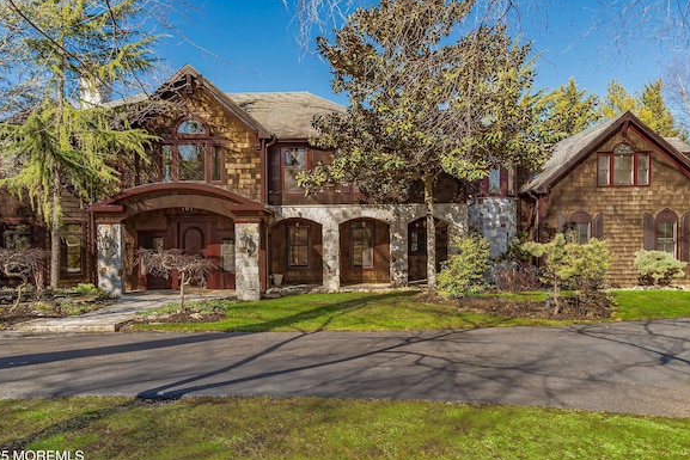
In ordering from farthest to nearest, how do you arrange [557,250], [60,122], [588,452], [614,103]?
[614,103] > [60,122] > [557,250] > [588,452]

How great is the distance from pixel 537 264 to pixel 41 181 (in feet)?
72.4

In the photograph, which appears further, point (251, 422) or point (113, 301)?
point (113, 301)

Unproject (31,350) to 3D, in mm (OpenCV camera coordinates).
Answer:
(-7174, 2759, 8860)

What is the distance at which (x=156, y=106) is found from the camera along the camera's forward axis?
16.8 meters

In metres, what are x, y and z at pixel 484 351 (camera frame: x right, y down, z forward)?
(3.13, 2.72, 8.58)

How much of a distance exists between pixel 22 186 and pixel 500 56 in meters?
20.3

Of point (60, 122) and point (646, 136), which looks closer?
point (60, 122)

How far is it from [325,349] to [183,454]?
484 centimetres

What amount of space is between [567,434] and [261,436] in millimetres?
3687

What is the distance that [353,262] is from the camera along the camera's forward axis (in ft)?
65.9

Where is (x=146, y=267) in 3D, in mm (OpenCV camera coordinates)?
(-6294, 1166, 12195)

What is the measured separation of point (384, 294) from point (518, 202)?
10055 millimetres

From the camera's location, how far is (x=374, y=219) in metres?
18.9

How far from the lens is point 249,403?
5682mm

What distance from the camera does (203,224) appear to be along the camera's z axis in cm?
1819

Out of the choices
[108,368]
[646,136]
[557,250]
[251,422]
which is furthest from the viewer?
[646,136]

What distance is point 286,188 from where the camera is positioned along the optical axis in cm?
1835

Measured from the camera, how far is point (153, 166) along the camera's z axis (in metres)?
17.4

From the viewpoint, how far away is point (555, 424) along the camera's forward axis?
4.90 meters

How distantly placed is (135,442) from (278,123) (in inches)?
668

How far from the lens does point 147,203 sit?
15.8m

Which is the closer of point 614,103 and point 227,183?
point 227,183
